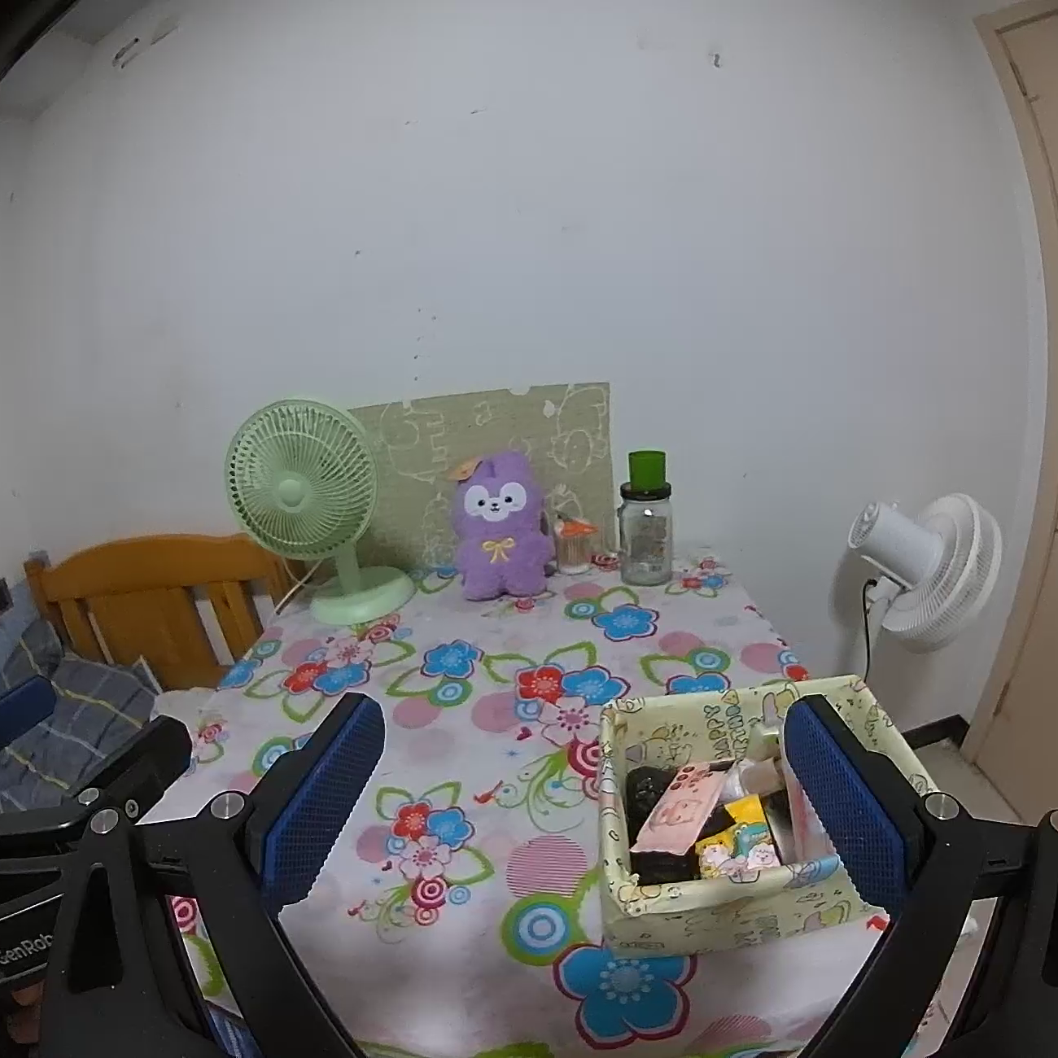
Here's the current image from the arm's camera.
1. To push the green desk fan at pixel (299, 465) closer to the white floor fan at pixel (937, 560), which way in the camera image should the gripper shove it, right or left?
right
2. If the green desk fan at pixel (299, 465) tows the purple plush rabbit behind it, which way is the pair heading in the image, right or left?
left
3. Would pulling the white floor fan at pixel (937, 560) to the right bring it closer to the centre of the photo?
no
